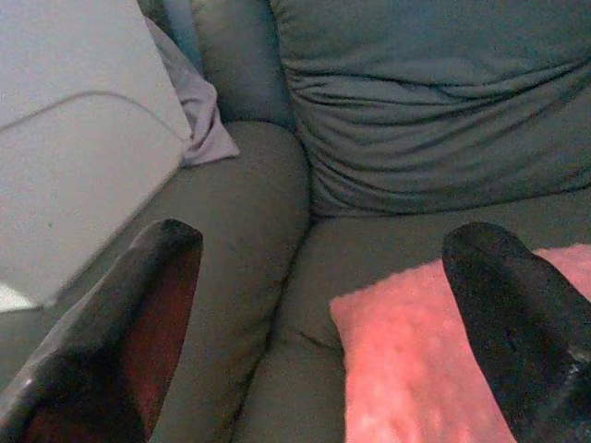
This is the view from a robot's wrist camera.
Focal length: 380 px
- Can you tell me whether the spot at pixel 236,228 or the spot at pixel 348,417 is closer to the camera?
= spot at pixel 348,417
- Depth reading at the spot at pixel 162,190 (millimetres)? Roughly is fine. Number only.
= 451
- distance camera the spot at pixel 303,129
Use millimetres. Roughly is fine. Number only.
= 601
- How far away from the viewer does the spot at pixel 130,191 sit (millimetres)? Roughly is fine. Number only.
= 404
